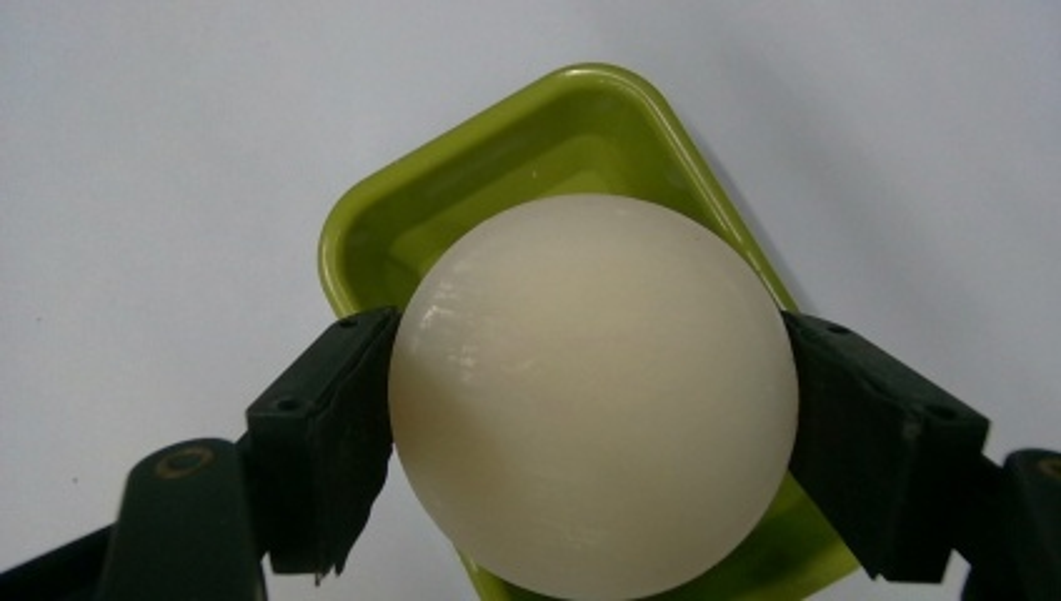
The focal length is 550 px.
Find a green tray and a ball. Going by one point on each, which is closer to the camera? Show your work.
Green tray: pixel (584, 133), depth ~ 14.3 cm
Ball: pixel (594, 401), depth ~ 7.7 cm
Depths: 7.7 < 14.3
Closer to the camera: ball
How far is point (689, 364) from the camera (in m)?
0.08
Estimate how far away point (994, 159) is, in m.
0.15
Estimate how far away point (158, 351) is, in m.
0.17
